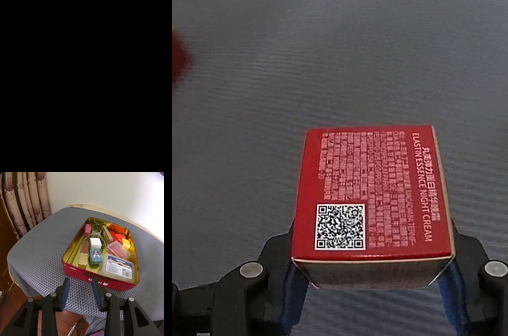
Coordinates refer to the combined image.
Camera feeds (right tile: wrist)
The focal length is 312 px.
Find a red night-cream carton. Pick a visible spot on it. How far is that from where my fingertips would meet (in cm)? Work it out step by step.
Where the fingertips would meet: pixel (374, 218), depth ≈ 12.9 cm
Red night-cream carton: pixel (372, 193), depth ≈ 9.2 cm
Ahead = object depth - fingertip depth = 9.2 - 12.9 = -3.7 cm
Right of the fingertips ≈ -0.1 cm
Down from the fingertips ≈ -1.9 cm
Distance = √(ahead² + right² + down²) = √((-3.7)² + (-0.1)² + (-1.9)²) = 4.2 cm
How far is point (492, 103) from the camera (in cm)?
20.7
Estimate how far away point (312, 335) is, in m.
0.14
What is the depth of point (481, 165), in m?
0.18
